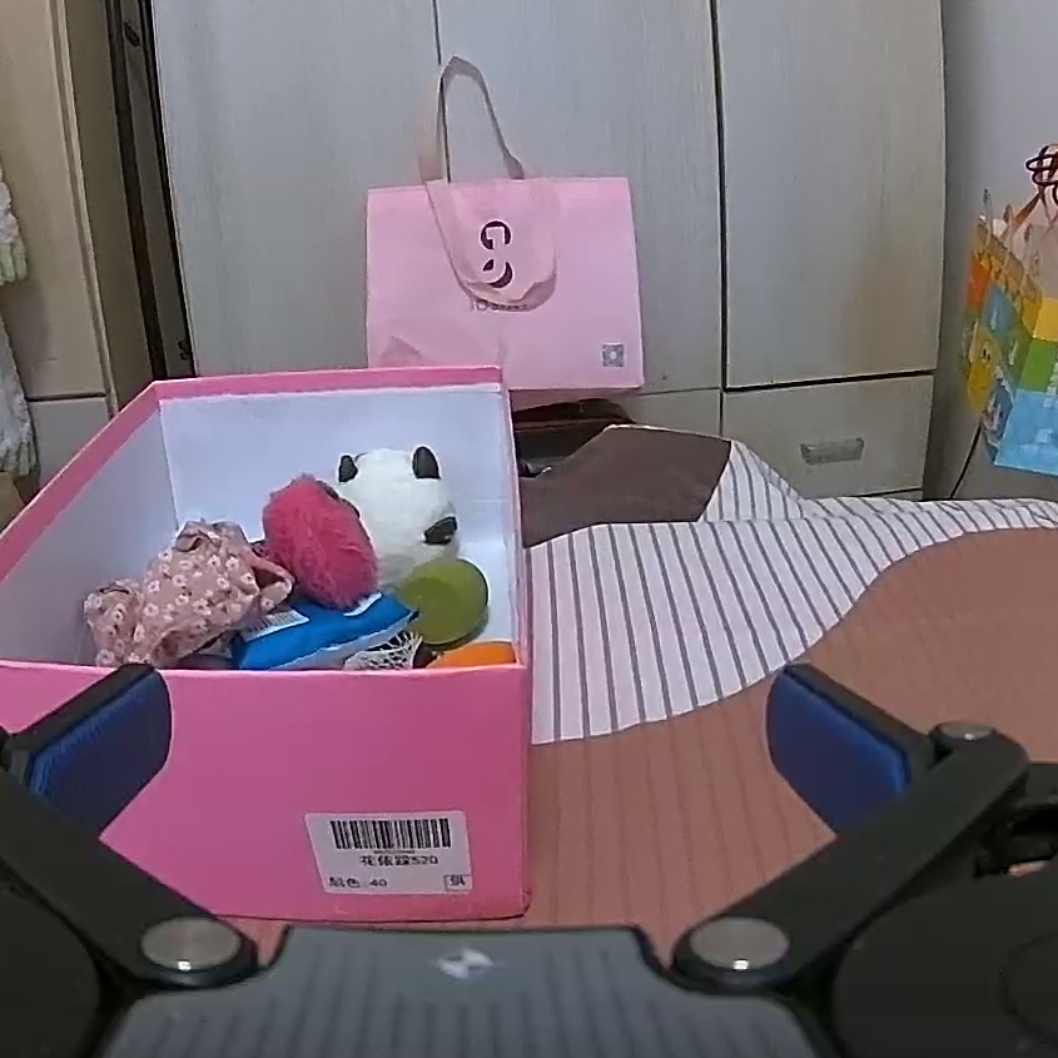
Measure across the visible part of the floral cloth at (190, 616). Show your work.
Physical size ≈ 4.4 cm
Edge pixels: (150, 561), (214, 648)
Size in pixels = √((214 - 150)² + (648 - 561)²) = 108 px
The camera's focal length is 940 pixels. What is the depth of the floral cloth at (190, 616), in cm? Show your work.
Depth = focal length × physical size / size in pixels = 940 × 4.4 / 108 = 38.3 cm
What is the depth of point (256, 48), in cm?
102.5
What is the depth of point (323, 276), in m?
1.128
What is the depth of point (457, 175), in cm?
109.2
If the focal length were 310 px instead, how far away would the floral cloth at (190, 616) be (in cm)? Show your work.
Depth = focal length × physical size / size in pixels = 310 × 4.4 / 108 = 12.6 cm
